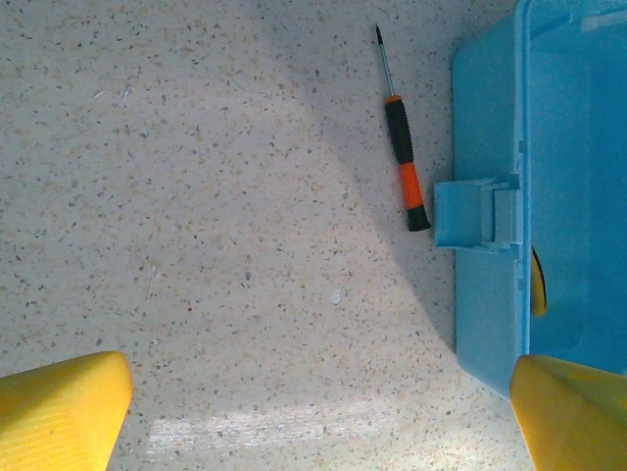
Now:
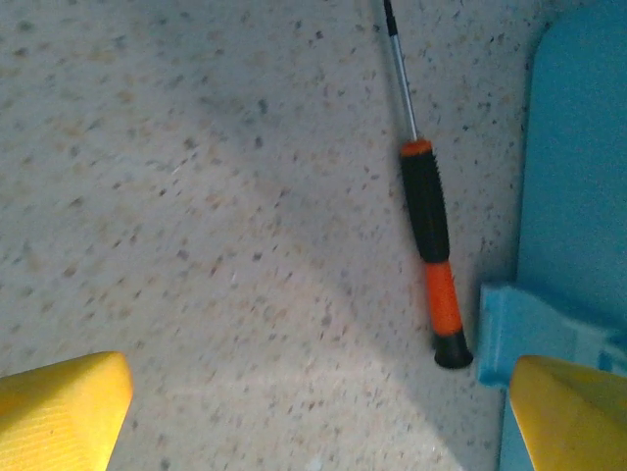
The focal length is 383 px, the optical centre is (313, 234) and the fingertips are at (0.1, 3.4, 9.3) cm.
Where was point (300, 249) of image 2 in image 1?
[332, 150]
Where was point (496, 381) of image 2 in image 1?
[447, 246]
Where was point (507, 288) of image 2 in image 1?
[448, 183]
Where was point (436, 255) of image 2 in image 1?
[406, 158]
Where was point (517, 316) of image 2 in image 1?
[454, 196]
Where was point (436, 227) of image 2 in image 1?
[405, 144]
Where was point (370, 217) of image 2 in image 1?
[370, 138]
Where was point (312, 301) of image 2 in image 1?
[337, 182]
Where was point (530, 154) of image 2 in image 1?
[455, 115]
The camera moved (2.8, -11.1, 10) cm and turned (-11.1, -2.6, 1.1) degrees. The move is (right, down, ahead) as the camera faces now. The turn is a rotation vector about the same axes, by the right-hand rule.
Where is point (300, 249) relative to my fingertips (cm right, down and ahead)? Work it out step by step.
Same point in image 1: (332, 150)
Lens distortion: small
With the camera's turn undone = (332, 150) rotated by (11.1, 2.6, -1.1) degrees = (349, 67)
Disparity in y = 67 - 249 = -182 px
Pixels from centre = 67 - 234 = -167 px
Depth = (focal length * move down - pixels from centre * move ahead) / disparity = (383 * (-11.1) - (-167) * 10) / (-182) = (-4251.3 - (-1670)) / (-182) = -2581.3 / (-182) = 14.2 cm
Right of the camera = (x - centre x) * depth / focal length = (300 - 313) * 14.2 / 383 = -0.5 cm
Down from the camera = (y - centre y) * depth / focal length = (249 - 234) * 14.2 / 383 = 0.6 cm
From the fingertips = (right, down, depth) - fingertips = (-0.5, 0.6, 14.2) - (0.1, 3.4, 9.3) = (-0.6, -2.8, 4.9) cm
Between the fingers? no
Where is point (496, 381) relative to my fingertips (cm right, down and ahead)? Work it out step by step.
Same point in image 1: (447, 246)
Lens distortion: small
With the camera's turn undone = (447, 246) rotated by (11.1, 2.6, -1.1) degrees = (468, 168)
Disparity in y = 168 - 381 = -213 px
Pixels from centre = 168 - 234 = -66 px
Depth = (focal length * move down - pixels from centre * move ahead) / disparity = (383 * (-11.1) - (-66) * 10) / (-213) = (-4251.3 - (-660)) / (-213) = -3591.3 / (-213) = 16.9 cm
Right of the camera = (x - centre x) * depth / focal length = (496 - 313) * 16.9 / 383 = 8.1 cm
Down from the camera = (y - centre y) * depth / focal length = (381 - 234) * 16.9 / 383 = 6.5 cm
From the fingertips = (right, down, depth) - fingertips = (8.1, 6.5, 16.9) - (0.1, 3.4, 9.3) = (8.0, 3.1, 7.6) cm
Between the fingers? no
